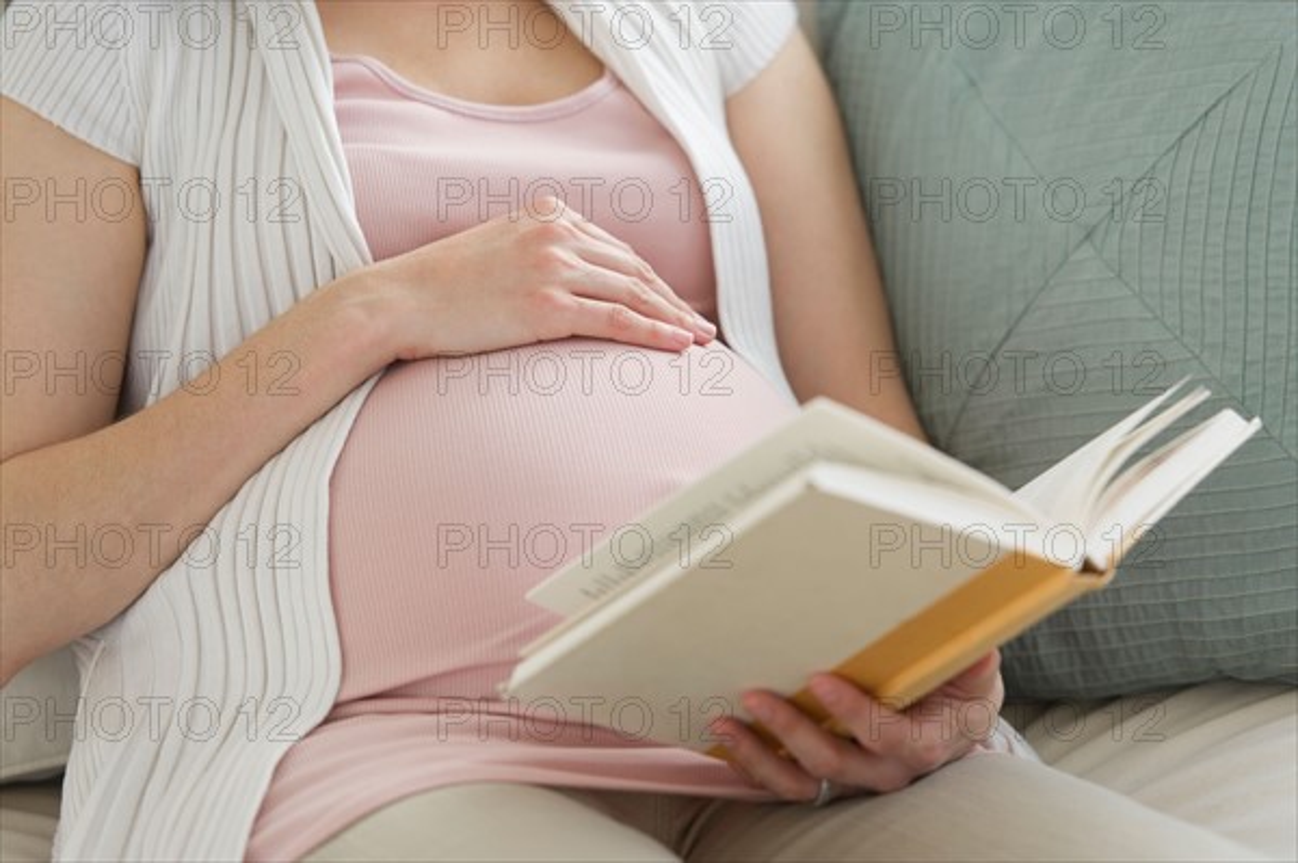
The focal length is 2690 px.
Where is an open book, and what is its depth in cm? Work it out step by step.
Position in the image: (842, 569)
Endpoints: (498, 686), (1257, 427)
Apparent size = sqrt((1257 - 498)^2 + (686 - 427)^2) = 802 px
Real size ≈ 27.0 cm
Depth = focal length * real size / apparent size = 2690 * 27.0 / 802 = 90.6 cm
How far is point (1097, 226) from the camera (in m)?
1.218
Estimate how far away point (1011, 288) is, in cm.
123.8
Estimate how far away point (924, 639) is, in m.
0.936
